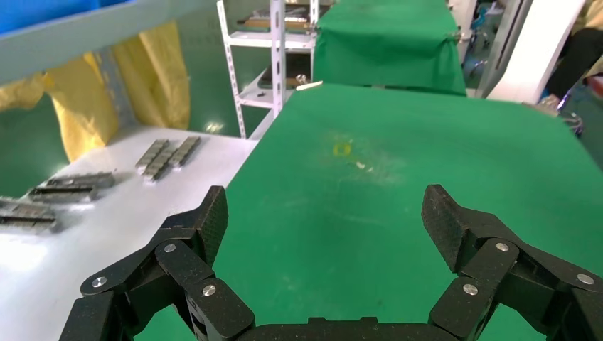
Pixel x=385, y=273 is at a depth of 0.38 meters.
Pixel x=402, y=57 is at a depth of 1.40 meters.
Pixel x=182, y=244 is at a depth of 0.11 meters.
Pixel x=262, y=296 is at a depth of 0.36 meters.
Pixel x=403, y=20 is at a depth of 1.45 meters.
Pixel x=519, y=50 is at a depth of 1.82 meters.
